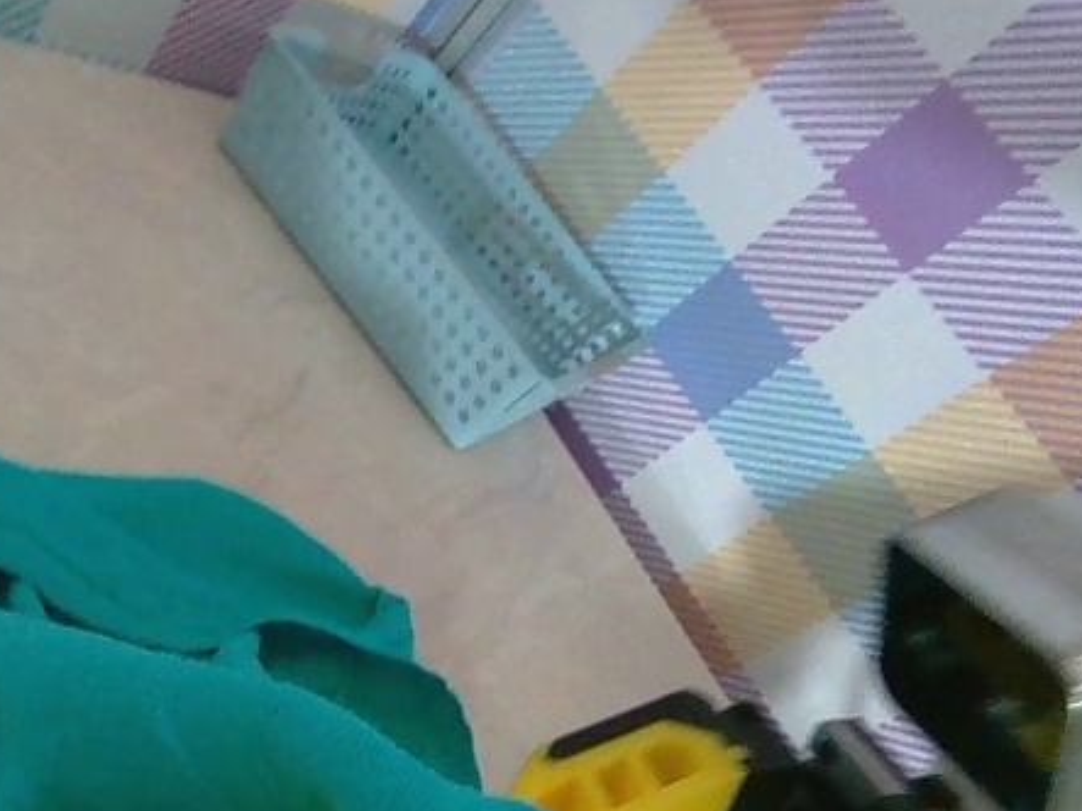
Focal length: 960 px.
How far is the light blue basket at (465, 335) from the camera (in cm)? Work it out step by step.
Physical span ~ 28.5 cm
Edge pixels: (275, 34), (557, 397)
Apparent span = sqrt((557 - 275)**2 + (397 - 34)**2) = 460 px
Depth = focal length * physical span / apparent span = 960 * 28.5 / 460 = 59.5 cm
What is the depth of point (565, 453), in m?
0.737
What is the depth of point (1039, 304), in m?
0.615
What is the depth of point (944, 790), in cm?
19.0
